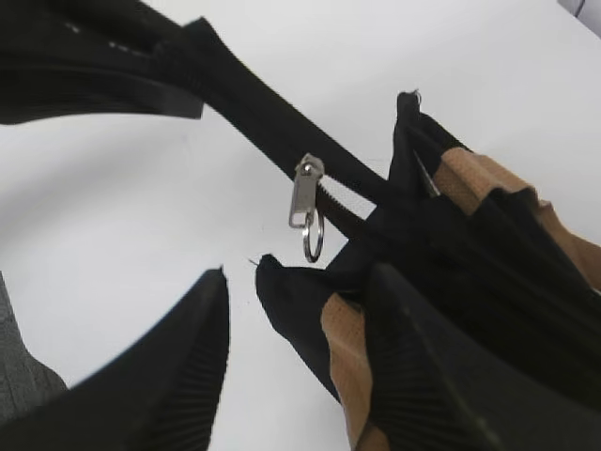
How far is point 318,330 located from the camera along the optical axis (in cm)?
21.5

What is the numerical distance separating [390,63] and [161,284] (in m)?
0.296

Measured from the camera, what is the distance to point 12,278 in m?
0.447

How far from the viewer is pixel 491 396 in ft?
0.220

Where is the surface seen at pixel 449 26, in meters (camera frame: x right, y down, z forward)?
(0.140, -0.173, 0.443)

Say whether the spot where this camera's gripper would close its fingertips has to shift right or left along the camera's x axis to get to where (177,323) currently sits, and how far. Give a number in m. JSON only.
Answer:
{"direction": "left", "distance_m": 0.023}

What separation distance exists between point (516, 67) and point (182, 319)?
417 mm

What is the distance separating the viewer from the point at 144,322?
0.403 meters

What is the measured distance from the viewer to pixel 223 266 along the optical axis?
1.329 ft

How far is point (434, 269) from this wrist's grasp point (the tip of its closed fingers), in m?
0.087

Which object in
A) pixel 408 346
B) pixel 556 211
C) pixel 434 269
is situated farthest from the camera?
pixel 556 211

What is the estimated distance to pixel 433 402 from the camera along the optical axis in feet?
0.235

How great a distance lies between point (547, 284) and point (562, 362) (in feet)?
0.096

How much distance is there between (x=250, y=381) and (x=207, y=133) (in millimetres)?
235

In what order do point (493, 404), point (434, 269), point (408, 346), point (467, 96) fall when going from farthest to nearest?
1. point (467, 96)
2. point (434, 269)
3. point (408, 346)
4. point (493, 404)

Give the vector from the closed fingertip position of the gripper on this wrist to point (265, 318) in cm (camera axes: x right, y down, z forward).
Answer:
(-3.0, 6.6, 26.0)

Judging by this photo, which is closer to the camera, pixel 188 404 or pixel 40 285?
pixel 188 404

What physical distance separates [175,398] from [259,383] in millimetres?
314

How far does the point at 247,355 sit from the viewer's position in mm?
375

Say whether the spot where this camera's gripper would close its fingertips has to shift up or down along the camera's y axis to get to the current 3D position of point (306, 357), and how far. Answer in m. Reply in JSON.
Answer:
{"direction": "down", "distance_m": 0.085}

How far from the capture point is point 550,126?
391mm

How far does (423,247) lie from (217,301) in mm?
114

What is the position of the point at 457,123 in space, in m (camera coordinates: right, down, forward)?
(0.137, -0.075, 0.408)

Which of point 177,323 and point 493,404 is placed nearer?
point 493,404

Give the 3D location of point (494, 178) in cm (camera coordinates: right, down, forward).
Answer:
(8.2, -1.2, 19.8)

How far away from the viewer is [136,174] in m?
0.457

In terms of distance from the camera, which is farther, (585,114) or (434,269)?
(585,114)
